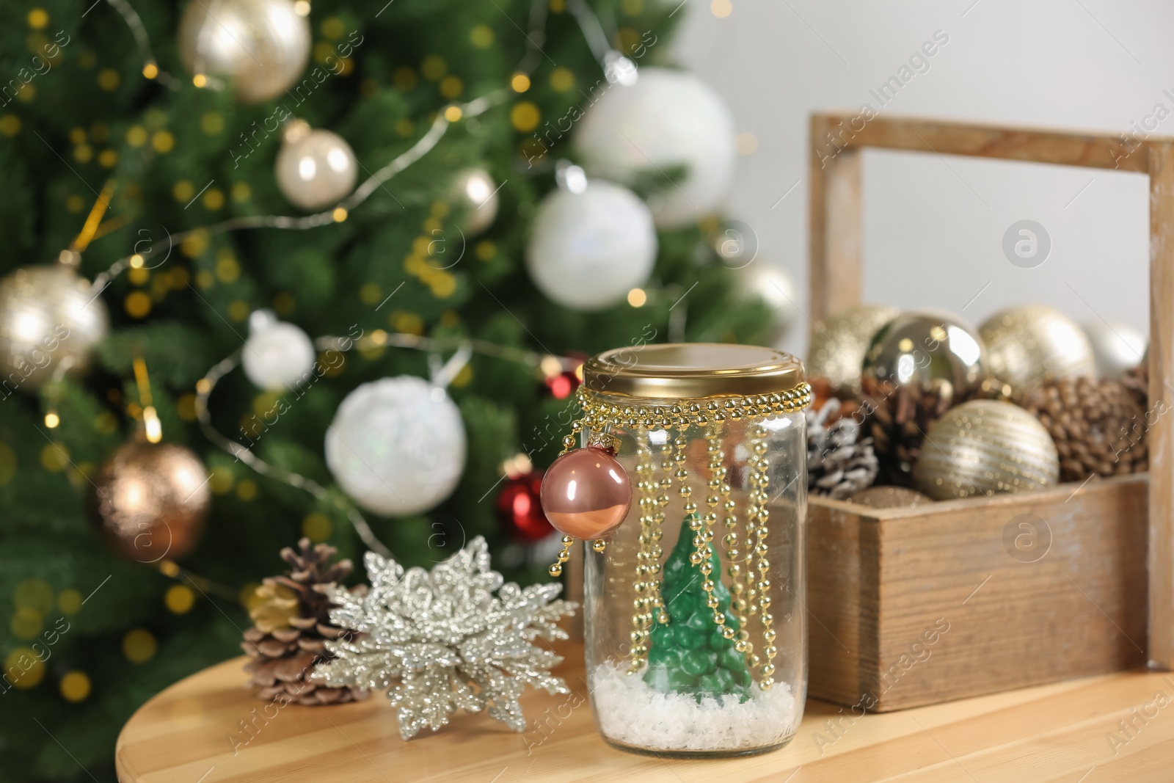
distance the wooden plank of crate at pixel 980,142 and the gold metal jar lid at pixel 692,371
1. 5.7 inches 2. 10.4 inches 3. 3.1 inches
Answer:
2
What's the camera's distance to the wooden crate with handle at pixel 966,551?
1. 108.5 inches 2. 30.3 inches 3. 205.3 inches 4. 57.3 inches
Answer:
2
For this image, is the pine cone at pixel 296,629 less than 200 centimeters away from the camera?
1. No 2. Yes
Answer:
2
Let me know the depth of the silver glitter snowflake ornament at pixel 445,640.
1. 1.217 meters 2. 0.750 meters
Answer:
2
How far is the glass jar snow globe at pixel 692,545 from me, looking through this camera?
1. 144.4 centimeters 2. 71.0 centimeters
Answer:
2
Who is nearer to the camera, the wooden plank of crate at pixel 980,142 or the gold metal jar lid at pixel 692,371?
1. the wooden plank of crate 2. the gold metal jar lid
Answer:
2
